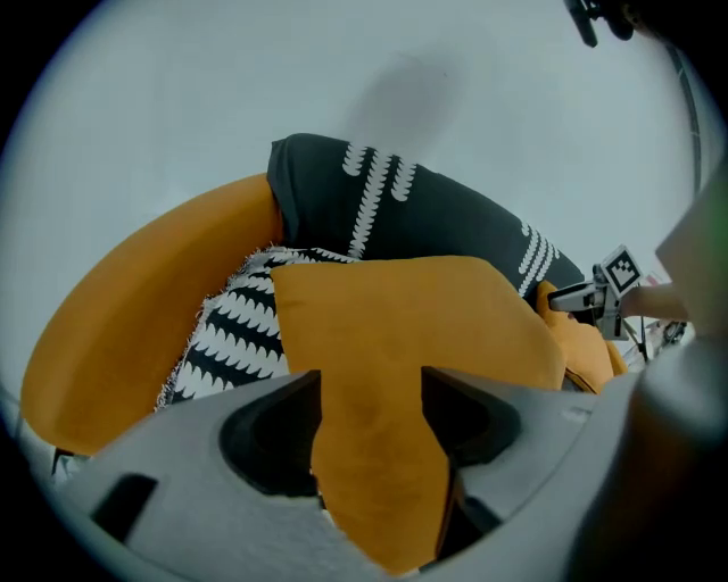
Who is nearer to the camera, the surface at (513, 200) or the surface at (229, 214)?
The surface at (229, 214)

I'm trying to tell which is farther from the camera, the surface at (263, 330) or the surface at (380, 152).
The surface at (380, 152)

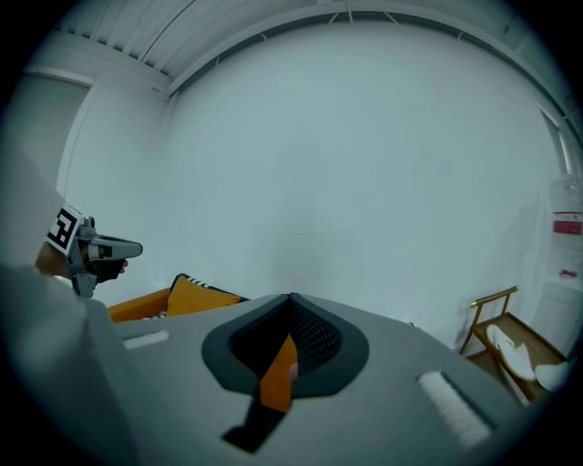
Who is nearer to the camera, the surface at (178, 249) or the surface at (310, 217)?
The surface at (310, 217)

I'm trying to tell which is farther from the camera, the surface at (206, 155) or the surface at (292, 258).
The surface at (206, 155)

